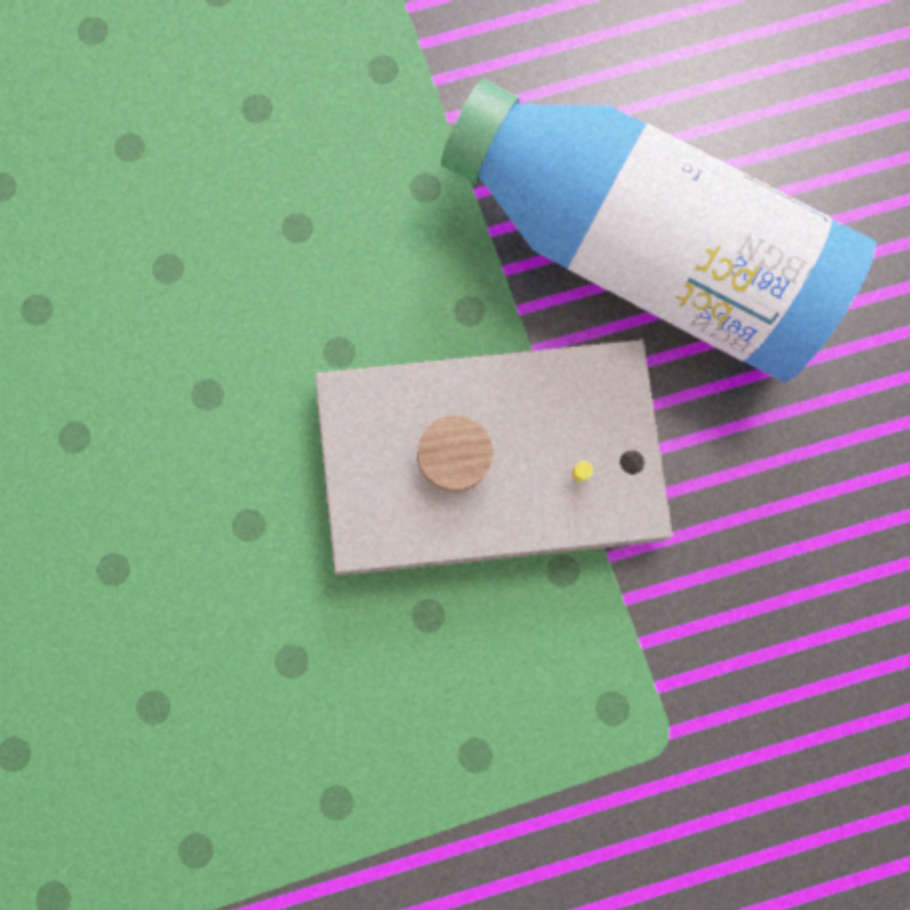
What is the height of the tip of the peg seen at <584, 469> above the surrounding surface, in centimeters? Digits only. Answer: 0.7
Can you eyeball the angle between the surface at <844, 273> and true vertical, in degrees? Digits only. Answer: 87
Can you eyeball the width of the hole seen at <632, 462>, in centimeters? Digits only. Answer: 0.8
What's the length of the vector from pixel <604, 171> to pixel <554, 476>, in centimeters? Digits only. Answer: 9.4
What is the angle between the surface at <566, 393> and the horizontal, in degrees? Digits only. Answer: 0
